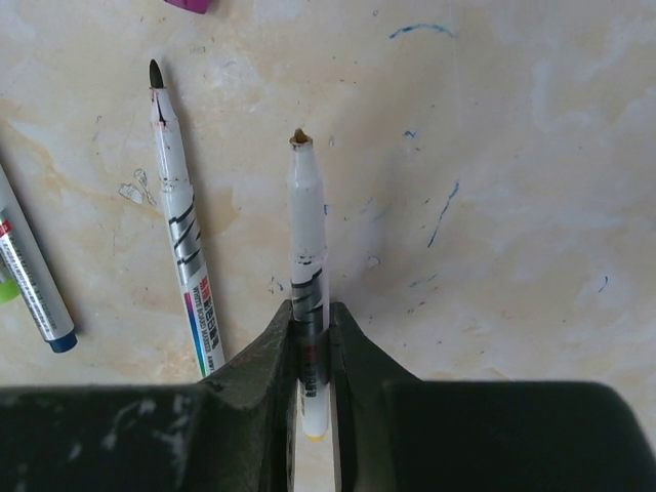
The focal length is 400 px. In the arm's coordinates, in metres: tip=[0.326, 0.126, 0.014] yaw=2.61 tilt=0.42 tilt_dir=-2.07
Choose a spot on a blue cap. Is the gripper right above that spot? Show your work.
Blue cap: pixel (59, 345)
Going straight down, the gripper lands at: (317, 303)
Gap right in the image ≈ -0.098 m
Gap up in the image ≈ -0.017 m
Image right, in the arm's axes = (cos(yaw), sin(yaw)) = (cos(2.61), sin(2.61)) = (-0.862, 0.507)
Image up, in the arm's axes = (-sin(yaw), cos(yaw)) = (-0.507, -0.862)
Move = gap right · image right + gap up · image up = -0.098 · (-0.862, 0.507) + (-0.017) · (-0.507, -0.862) = (0.093, -0.035) m
New position = tip + move = (0.326, 0.126) + (0.093, -0.035) = (0.419, 0.091) m
Length of the move = √(0.093² + (-0.035)²) = 0.099 m
Lined up (within 0.02 m)? 0.099 ≥ 0.02, so no
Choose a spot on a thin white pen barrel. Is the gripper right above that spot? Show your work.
Thin white pen barrel: pixel (22, 255)
Going straight down, the gripper lands at: (317, 303)
Gap right in the image ≈ -0.100 m
Gap up in the image ≈ 0.021 m
Image right, in the arm's axes = (cos(yaw), sin(yaw)) = (cos(2.61), sin(2.61)) = (-0.862, 0.507)
Image up, in the arm's axes = (-sin(yaw), cos(yaw)) = (-0.507, -0.862)
Move = gap right · image right + gap up · image up = -0.100 · (-0.862, 0.507) + 0.021 · (-0.507, -0.862) = (0.076, -0.069) m
New position = tip + move = (0.326, 0.126) + (0.076, -0.069) = (0.402, 0.057) m
Length of the move = √(0.076² + (-0.069)²) = 0.103 m
Lined up (within 0.02 m)? 0.103 ≥ 0.02, so no
